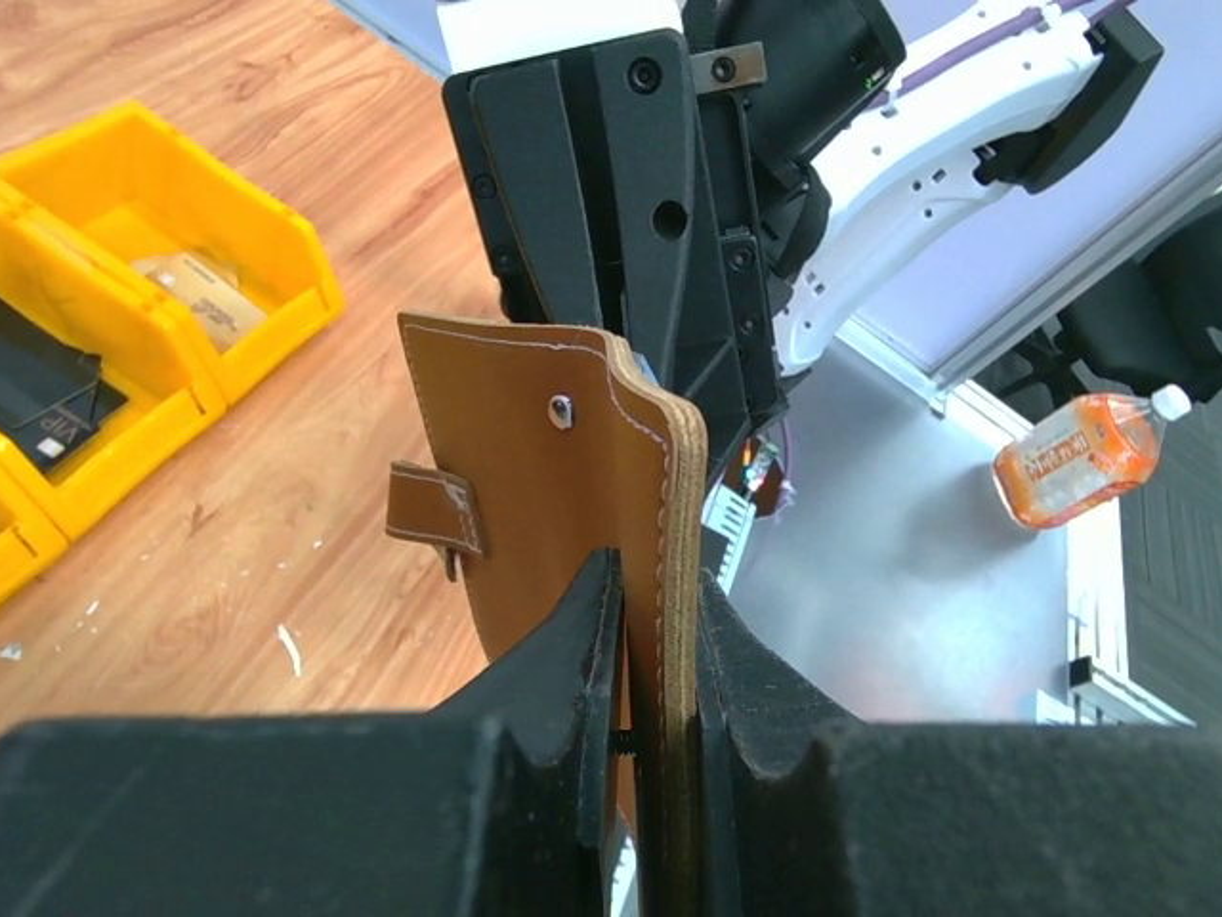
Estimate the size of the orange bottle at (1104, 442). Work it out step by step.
True span ≈ 20.2 cm
Edges: (1001, 496), (1188, 400)
Span in pixels = √((1188 − 1001)² + (496 − 400)²) = 210 px
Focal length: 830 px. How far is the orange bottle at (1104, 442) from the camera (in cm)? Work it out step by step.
Distance = focal length × true span ÷ span in pixels = 830 × 20.2 ÷ 210 = 79.8 cm
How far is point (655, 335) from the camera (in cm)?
17.7
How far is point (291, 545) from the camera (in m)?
0.53
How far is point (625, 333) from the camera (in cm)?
17.8
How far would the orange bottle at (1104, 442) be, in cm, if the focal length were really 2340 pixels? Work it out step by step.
Distance = focal length × true span ÷ span in pixels = 2340 × 20.2 ÷ 210 = 225.1 cm
